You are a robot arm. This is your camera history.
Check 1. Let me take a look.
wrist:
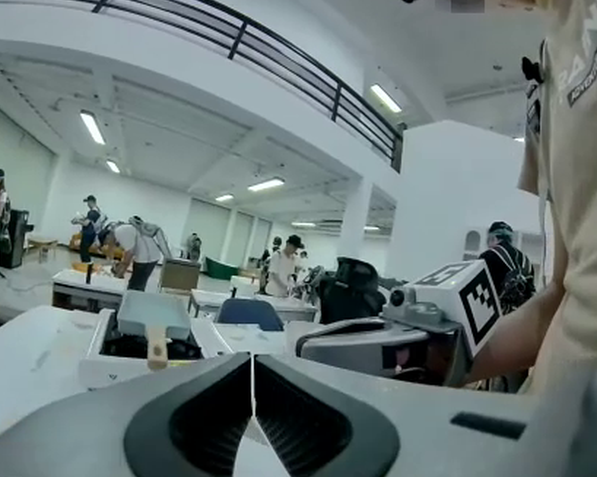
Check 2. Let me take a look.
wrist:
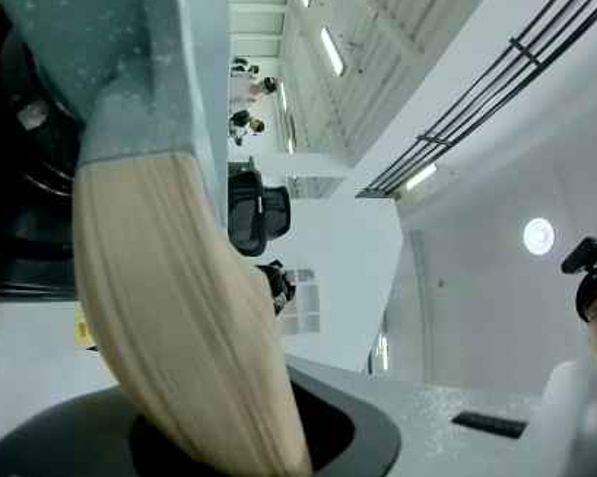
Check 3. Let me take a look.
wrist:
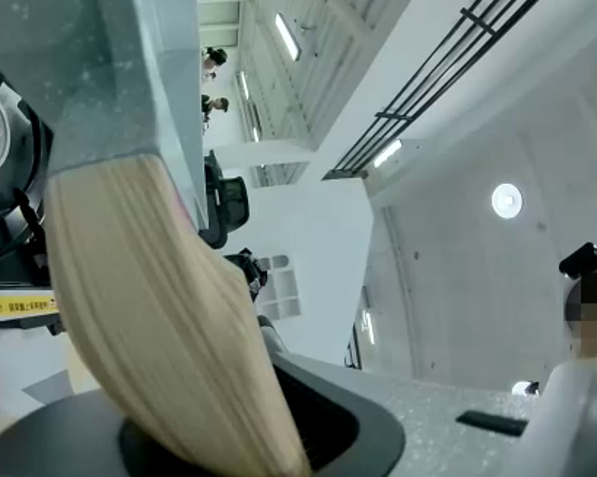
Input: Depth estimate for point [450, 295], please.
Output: About 4.38 meters
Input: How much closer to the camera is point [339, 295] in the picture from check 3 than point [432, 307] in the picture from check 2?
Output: 1.59 meters
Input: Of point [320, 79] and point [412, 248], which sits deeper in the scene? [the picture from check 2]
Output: Point [412, 248]
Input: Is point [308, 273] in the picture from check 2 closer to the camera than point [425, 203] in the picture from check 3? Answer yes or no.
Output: Yes
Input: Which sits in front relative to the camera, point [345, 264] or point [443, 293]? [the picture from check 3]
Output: Point [345, 264]
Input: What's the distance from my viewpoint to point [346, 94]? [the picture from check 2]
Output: About 3.13 meters
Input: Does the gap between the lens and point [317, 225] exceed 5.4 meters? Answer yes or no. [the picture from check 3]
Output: No
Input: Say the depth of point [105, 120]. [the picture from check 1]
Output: About 2.40 meters
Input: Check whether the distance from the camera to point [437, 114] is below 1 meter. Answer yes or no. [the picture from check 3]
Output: No
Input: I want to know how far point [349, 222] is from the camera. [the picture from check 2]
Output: About 3.62 meters
